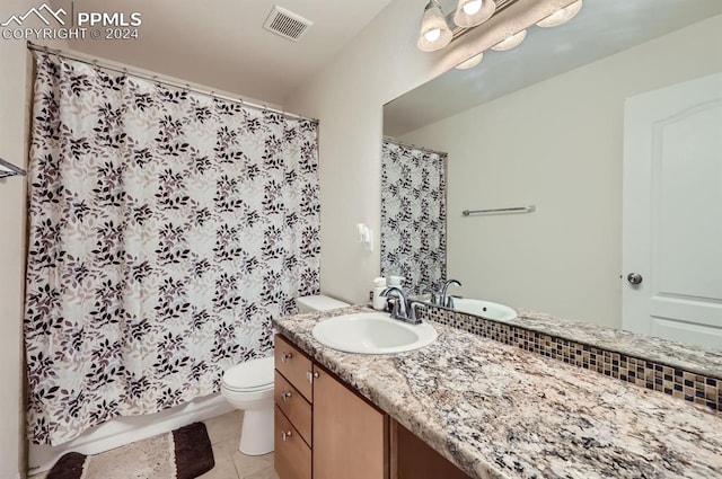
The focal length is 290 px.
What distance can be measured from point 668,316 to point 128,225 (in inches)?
90.2

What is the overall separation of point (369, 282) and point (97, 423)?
65.0 inches

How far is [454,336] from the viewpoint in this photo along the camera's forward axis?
1.15 meters

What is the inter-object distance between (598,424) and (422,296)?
0.90 m

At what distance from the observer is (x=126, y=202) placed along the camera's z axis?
5.37 feet

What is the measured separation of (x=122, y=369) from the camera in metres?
1.65

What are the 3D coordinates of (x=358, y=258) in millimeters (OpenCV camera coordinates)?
(-18, 124, 1900)

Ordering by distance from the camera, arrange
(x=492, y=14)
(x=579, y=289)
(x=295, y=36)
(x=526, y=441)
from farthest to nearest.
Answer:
(x=295, y=36) > (x=492, y=14) > (x=579, y=289) > (x=526, y=441)

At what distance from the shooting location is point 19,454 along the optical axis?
1.38 m

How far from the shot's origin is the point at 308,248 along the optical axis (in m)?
2.30

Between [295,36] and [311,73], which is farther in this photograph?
[311,73]

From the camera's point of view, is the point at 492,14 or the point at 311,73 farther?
the point at 311,73

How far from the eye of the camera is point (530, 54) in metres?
1.08

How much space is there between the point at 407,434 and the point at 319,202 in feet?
5.95

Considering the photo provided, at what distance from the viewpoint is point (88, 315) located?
5.10ft

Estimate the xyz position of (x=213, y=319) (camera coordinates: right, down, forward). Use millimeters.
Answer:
(-963, 524, 1927)

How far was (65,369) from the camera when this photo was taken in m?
1.49

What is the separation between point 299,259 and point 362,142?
0.99m

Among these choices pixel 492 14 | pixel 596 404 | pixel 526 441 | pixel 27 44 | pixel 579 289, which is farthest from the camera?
pixel 27 44

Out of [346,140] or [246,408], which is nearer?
[246,408]

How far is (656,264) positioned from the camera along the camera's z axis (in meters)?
0.81

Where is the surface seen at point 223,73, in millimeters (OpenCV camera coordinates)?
(-1065, -1288, 2289)

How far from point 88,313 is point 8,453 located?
606 millimetres
